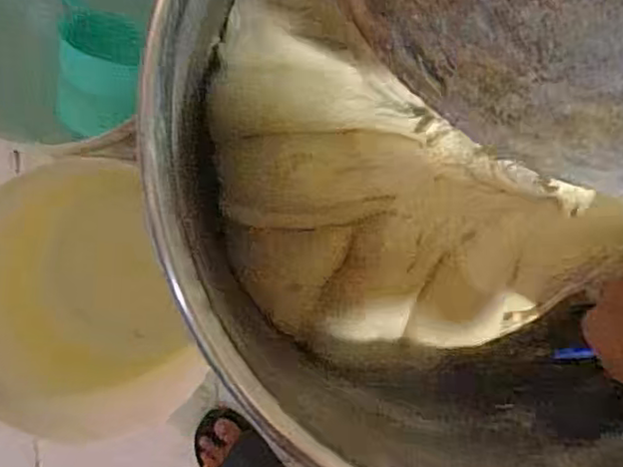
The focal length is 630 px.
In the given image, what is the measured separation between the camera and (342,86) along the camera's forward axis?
47.5 cm

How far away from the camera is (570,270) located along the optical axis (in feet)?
1.74

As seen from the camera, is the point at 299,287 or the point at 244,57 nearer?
the point at 244,57

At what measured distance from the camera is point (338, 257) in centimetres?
53.4

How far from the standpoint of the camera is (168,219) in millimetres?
364

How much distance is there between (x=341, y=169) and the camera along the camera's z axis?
1.631ft

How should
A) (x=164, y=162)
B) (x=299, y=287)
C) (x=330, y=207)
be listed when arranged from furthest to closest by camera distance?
(x=299, y=287), (x=330, y=207), (x=164, y=162)

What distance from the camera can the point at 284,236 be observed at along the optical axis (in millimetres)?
547

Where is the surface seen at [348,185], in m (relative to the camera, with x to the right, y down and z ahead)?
(0.029, -0.040, 0.501)

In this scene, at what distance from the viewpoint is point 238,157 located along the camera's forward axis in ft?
1.78

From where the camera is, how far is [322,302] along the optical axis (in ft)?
1.86

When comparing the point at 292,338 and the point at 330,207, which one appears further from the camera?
the point at 292,338

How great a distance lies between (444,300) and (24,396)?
55.8cm

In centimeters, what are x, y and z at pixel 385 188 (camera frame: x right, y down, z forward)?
(5.7, -3.7, 49.2)

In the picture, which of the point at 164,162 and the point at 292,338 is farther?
the point at 292,338

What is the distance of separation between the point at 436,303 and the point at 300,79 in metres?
0.22

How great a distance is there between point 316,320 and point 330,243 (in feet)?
0.28

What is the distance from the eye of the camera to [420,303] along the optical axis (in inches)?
21.89

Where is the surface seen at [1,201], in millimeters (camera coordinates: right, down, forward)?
(-367, -40, 721)

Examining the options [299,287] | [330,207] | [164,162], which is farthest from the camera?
[299,287]

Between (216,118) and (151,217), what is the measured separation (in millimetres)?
225

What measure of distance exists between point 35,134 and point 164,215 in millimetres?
544

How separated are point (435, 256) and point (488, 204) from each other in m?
0.06
